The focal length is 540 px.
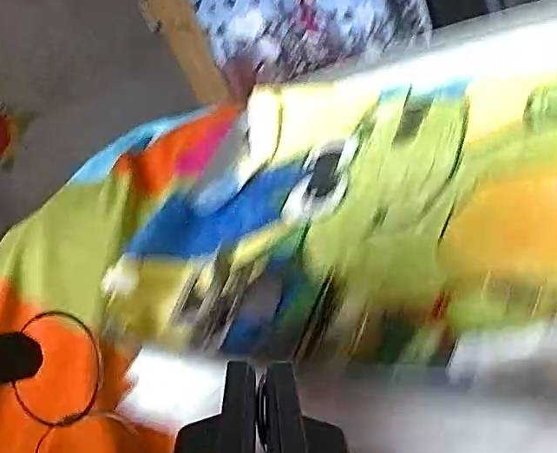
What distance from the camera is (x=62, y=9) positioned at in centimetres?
207.0

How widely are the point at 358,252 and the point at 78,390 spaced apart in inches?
8.82

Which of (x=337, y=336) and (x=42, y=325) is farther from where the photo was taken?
(x=42, y=325)

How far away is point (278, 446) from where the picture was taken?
0.090 metres

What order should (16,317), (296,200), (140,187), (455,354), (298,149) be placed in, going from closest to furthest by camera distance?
(455,354), (296,200), (298,149), (16,317), (140,187)

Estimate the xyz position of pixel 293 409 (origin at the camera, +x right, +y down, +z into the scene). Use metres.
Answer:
(0.003, 0.036, 0.100)

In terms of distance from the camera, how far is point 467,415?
0.200 metres

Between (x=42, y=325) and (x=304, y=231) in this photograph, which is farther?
(x=42, y=325)

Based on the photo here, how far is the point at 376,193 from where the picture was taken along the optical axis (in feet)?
1.076

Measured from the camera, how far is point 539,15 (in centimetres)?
29.6

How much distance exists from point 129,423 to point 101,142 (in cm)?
212.0

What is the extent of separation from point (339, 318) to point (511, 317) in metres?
0.093

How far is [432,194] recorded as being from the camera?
29.5cm

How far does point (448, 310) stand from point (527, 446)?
74 mm

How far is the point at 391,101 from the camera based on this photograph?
1.271ft

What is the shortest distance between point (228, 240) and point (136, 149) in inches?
16.65

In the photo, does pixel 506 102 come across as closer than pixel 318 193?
Yes

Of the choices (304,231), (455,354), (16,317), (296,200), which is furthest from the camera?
(16,317)

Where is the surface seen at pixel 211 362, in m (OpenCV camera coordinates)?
(-0.037, 0.075, 0.285)

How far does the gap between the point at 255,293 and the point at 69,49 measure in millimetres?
2169

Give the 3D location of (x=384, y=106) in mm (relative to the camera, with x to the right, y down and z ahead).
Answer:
(80, -90, 388)

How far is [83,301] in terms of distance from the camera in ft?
1.535

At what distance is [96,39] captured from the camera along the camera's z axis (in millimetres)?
2195
